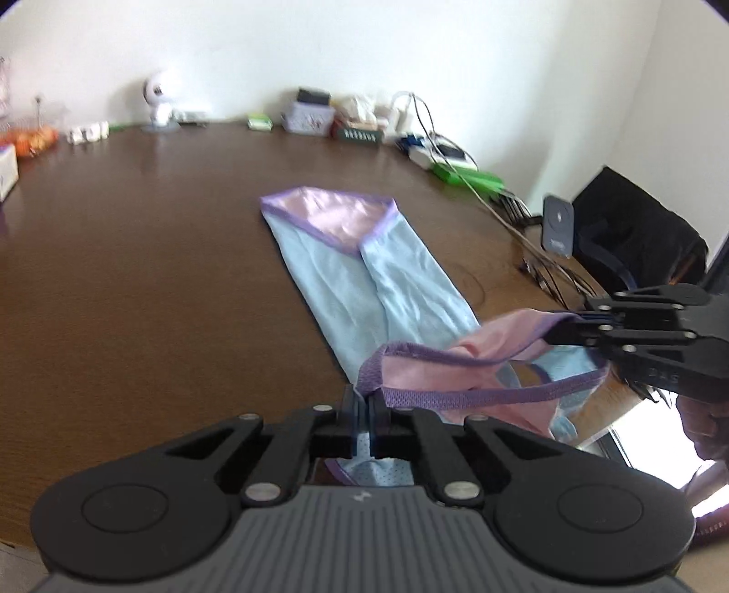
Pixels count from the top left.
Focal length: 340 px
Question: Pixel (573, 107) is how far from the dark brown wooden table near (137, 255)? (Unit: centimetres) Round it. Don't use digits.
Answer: One hundred thirty centimetres

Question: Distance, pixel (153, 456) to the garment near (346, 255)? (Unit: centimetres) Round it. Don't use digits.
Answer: Thirty centimetres

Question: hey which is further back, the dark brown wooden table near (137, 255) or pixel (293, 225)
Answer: Pixel (293, 225)

